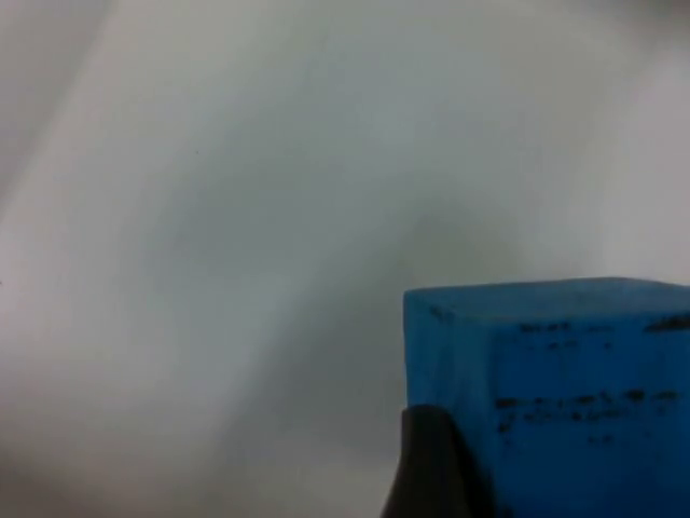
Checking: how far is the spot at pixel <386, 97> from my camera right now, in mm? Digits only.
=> 204
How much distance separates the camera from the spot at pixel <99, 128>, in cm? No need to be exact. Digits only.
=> 19
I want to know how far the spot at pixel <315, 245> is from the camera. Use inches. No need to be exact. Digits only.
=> 7
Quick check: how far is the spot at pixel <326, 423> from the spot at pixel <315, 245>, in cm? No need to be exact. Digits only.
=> 5
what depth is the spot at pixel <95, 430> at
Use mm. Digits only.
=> 166
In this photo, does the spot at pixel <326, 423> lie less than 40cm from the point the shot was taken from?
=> Yes
